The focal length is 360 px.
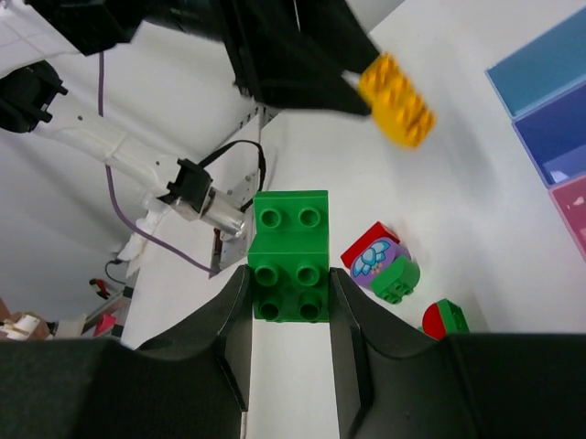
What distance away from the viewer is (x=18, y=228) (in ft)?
4.09

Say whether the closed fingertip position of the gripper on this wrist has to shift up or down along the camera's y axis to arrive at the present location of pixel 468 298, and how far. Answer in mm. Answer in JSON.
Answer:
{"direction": "down", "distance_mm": 48}

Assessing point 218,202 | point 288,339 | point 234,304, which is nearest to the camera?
point 234,304

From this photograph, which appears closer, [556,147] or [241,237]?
[556,147]

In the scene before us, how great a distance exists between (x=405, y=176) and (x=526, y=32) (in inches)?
8.27

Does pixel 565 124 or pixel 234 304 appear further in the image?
pixel 565 124

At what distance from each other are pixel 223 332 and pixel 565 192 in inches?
10.49

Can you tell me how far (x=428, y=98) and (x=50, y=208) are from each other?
4.067ft

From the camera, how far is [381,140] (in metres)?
0.51

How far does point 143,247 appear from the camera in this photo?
106.9 centimetres

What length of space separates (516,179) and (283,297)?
1.004ft

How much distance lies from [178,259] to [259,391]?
1.520 ft

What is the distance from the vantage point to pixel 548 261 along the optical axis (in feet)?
0.97

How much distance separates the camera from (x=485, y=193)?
36.3 centimetres

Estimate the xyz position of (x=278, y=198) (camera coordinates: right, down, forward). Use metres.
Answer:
(-0.009, -0.011, 0.149)

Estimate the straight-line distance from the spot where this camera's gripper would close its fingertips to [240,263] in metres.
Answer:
0.50

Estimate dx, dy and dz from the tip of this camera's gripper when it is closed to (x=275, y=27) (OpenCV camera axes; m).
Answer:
(-0.012, -0.141, 0.069)

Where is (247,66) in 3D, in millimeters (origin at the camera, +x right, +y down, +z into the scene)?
(-36, -110, 251)

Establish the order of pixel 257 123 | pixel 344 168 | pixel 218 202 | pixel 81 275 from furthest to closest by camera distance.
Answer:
pixel 81 275 > pixel 257 123 > pixel 218 202 > pixel 344 168

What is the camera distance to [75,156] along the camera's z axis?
103.3 cm

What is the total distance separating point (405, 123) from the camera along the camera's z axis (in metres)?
0.24

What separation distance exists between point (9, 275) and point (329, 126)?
1.54 metres

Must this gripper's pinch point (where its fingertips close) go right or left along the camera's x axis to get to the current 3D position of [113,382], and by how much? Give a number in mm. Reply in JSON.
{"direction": "left", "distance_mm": 18}

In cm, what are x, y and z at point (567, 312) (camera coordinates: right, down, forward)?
(20.5, 6.8, 27.3)

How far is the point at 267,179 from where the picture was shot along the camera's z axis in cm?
70.7

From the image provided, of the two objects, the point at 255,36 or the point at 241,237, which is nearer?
the point at 255,36

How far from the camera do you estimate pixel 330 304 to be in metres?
0.14
